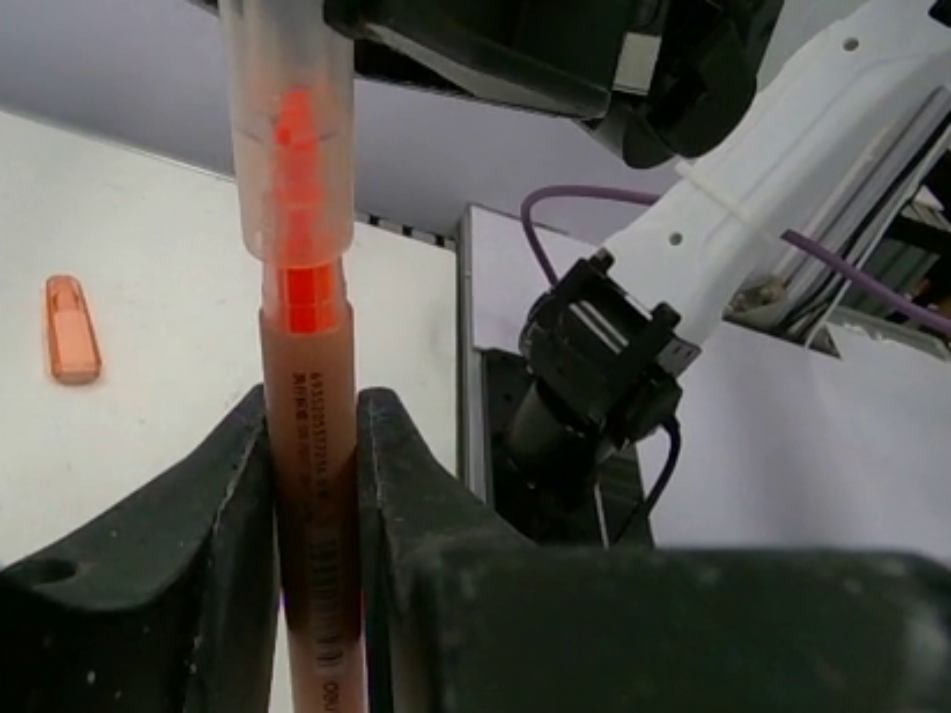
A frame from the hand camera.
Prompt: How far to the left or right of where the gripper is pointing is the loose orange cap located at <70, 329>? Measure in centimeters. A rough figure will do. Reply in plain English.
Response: The lateral move that lines the hand up with the loose orange cap located at <70, 329> is 16 cm left.

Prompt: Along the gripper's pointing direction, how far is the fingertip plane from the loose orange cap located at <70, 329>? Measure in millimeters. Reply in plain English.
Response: The fingertips would draw level with the loose orange cap located at <70, 329> after a forward move of 239 mm.

